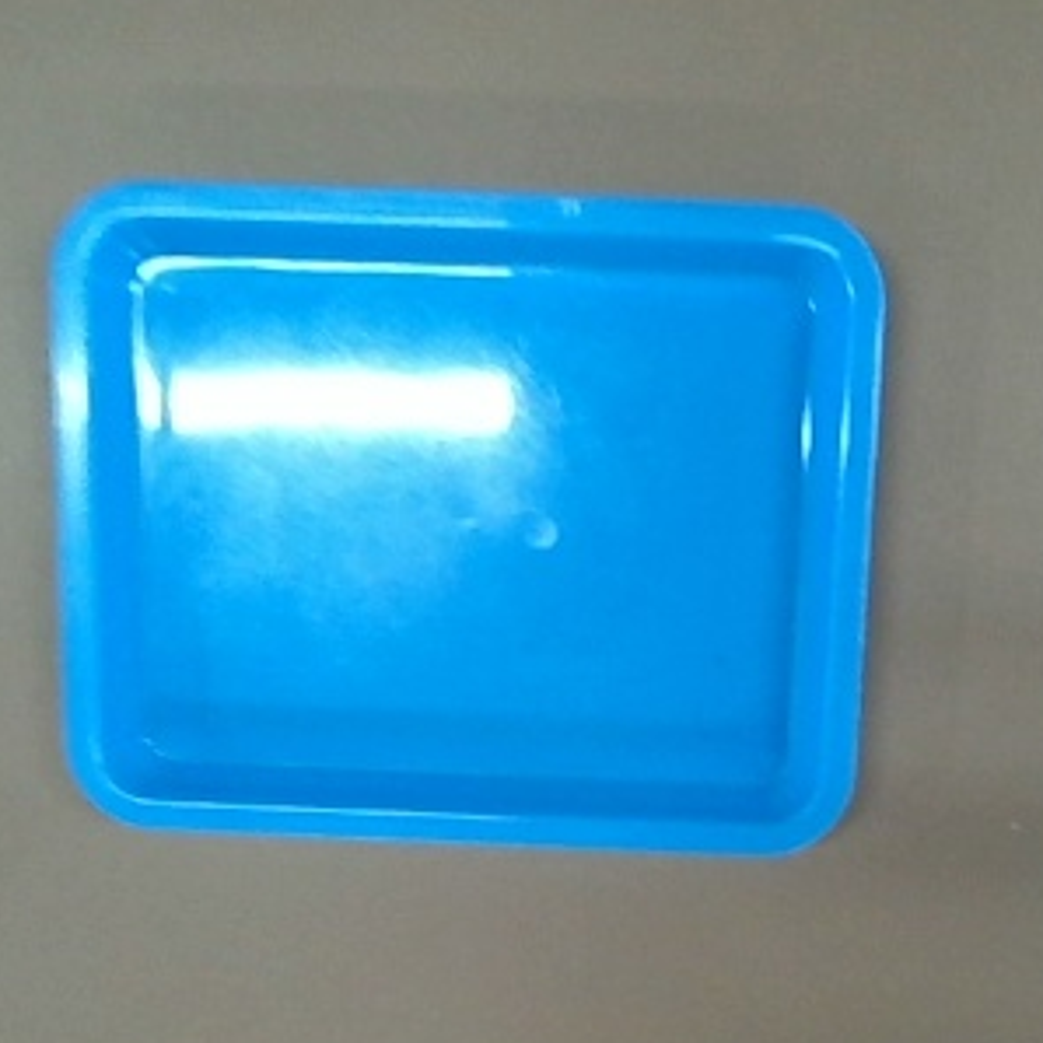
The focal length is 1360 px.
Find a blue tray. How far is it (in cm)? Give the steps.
Location: (463, 502)
Edge pixels: (58, 501), (866, 534)
Size in the image = √((866 - 58)² + (534 - 501)²) = 809 px
Physical size ≈ 33.5 cm
Distance = focal length × physical size / size in the image = 1360 × 33.5 / 809 = 56.3 cm
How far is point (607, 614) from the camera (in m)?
0.587
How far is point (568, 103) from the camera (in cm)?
55.3
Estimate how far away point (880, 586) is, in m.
0.586
